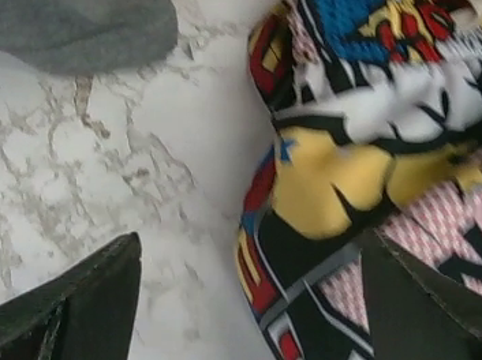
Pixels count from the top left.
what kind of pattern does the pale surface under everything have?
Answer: marble-like veining
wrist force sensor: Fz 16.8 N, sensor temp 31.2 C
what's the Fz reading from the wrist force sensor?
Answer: 16.8 N
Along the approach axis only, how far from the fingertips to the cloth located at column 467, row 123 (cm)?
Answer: ~6.6 cm
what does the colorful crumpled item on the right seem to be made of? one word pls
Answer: fabric
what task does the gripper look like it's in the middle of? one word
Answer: folding
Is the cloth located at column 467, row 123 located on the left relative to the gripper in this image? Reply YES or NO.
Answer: NO
